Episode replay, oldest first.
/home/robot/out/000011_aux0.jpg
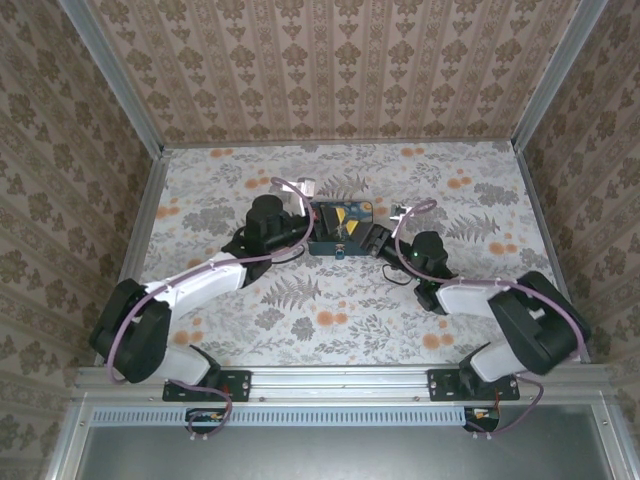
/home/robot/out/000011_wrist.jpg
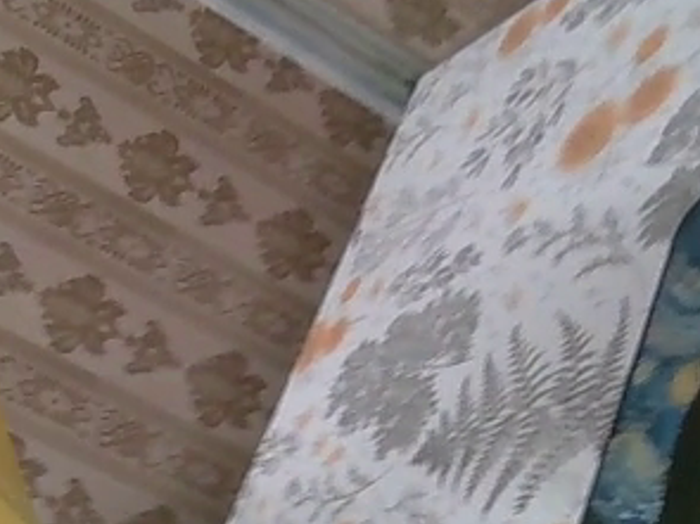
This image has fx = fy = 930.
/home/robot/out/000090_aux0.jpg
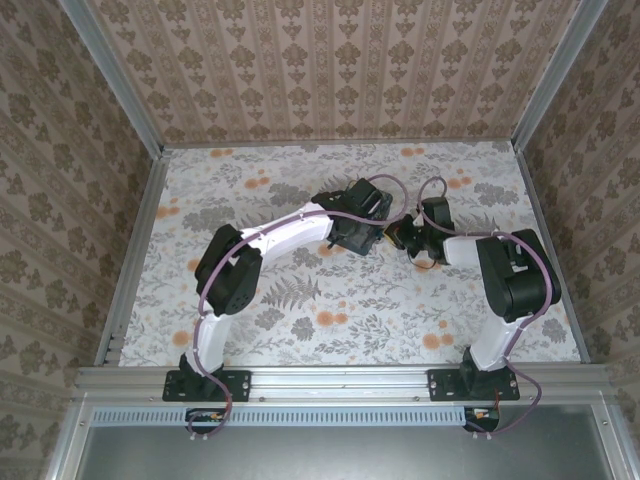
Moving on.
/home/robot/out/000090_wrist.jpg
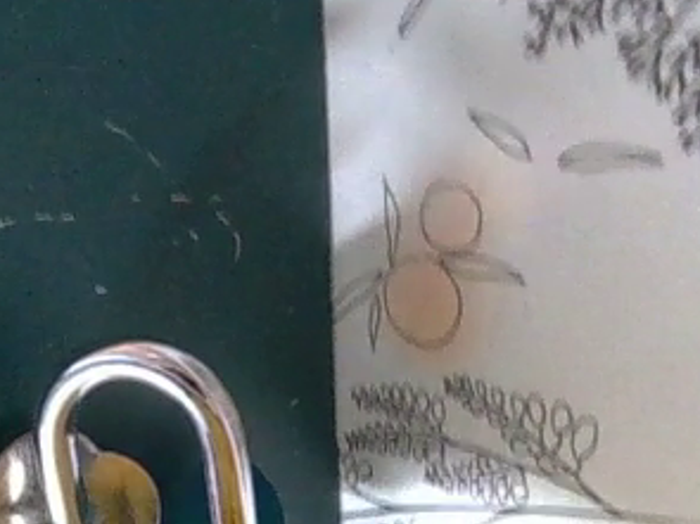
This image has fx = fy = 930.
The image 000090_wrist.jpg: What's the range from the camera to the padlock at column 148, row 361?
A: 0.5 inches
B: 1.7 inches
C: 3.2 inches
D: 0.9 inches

C: 3.2 inches

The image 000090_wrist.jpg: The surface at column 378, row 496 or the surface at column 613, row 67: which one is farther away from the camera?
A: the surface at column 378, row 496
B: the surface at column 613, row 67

A: the surface at column 378, row 496

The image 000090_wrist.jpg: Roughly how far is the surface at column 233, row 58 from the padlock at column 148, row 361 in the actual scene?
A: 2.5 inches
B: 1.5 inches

B: 1.5 inches

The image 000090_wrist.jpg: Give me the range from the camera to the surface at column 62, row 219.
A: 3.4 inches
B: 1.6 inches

A: 3.4 inches

